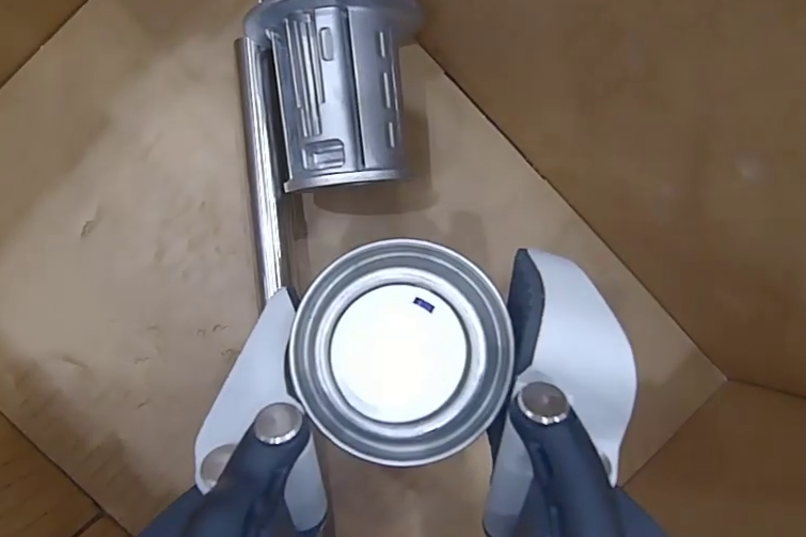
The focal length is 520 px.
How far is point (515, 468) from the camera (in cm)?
8.6
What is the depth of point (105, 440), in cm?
20.0
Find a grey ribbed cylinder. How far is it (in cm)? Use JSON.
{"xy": [343, 87], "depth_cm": 15.3}
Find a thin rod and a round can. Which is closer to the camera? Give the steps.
Thin rod: at (261, 155), depth ≈ 17.4 cm
Round can: at (401, 359), depth ≈ 9.2 cm
Compare the depths: 9.2 < 17.4
Closer: round can
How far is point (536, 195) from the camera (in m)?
0.208
